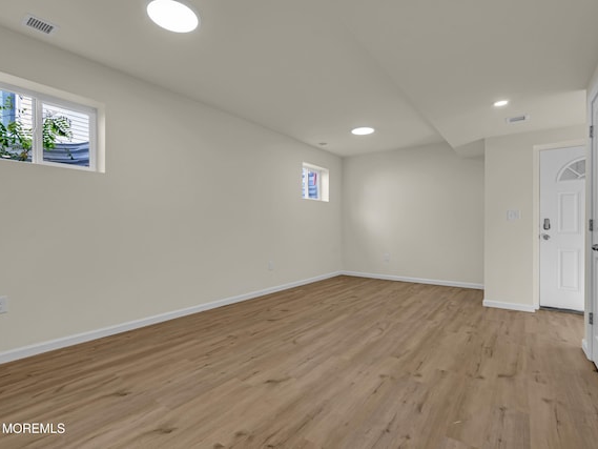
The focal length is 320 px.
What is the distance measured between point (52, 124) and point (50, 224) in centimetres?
91

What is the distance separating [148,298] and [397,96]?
3518 millimetres

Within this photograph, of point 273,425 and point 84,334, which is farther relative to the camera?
point 84,334

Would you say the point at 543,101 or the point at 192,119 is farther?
the point at 192,119

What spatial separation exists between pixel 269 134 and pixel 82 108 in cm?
256

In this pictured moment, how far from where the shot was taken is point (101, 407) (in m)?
1.84

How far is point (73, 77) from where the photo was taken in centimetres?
277

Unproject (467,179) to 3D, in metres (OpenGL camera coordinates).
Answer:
(2.86, 0.77, -5.44)

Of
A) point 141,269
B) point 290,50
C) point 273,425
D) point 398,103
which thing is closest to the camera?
point 273,425

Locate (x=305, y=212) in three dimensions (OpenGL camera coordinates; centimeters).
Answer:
(11, 21, -572)

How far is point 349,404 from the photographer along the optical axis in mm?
1893

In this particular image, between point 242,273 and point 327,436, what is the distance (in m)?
3.02

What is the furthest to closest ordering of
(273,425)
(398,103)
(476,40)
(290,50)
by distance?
(398,103) → (290,50) → (476,40) → (273,425)

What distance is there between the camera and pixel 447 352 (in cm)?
268

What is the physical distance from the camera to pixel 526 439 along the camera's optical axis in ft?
5.22

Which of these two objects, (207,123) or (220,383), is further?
(207,123)

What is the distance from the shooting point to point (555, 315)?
3790 mm

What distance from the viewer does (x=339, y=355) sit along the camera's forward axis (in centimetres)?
260

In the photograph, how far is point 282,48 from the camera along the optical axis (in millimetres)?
2663

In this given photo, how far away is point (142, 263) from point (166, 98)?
1.82m

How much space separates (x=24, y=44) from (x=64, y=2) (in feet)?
2.31

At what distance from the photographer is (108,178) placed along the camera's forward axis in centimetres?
301

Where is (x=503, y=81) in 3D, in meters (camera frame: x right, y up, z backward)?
(1.73, 1.21, -2.70)
